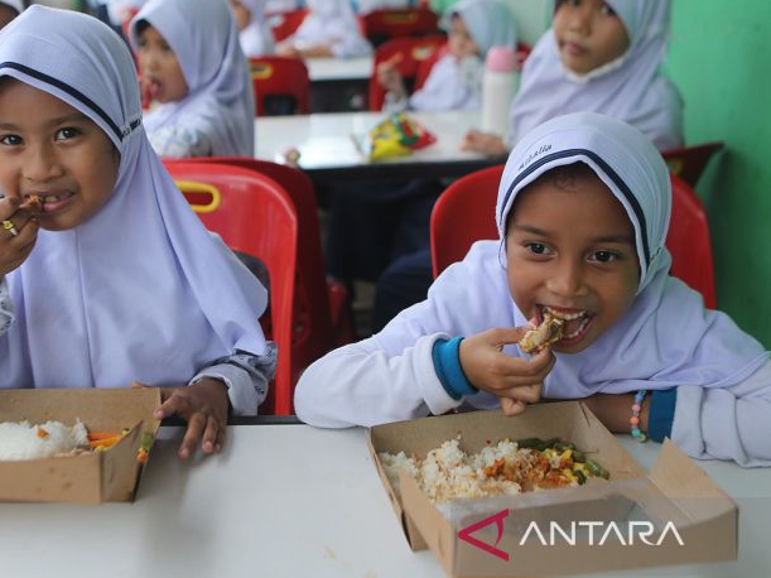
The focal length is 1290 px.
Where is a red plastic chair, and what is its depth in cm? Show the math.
Position in the image: (480, 224)
Edge pixels: (432, 213), (709, 244)
Span in the image = √((709 - 432)² + (244 - 213)²) = 279 px
Real span ≈ 37.4 cm
Depth = focal length × real span / span in the image = 1290 × 37.4 / 279 = 172.9 cm
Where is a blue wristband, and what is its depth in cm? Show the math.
Position in the image: (451, 369)
Edge pixels: (441, 340), (461, 396)
Span in the image = √((461 - 441)² + (396 - 340)²) = 59 px
Real span ≈ 6.0 cm
Depth = focal length × real span / span in the image = 1290 × 6.0 / 59 = 131.2 cm
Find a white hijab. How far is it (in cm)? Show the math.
Position in the image: (121, 251)
Edge pixels: (46, 9), (152, 384)
Span in the image = √((152 - 46)² + (384 - 9)²) = 390 px
Real span ≈ 43.6 cm
Depth = focal length × real span / span in the image = 1290 × 43.6 / 390 = 144.2 cm
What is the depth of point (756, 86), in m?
2.164
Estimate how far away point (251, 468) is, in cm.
124.1
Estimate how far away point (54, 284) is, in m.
1.435
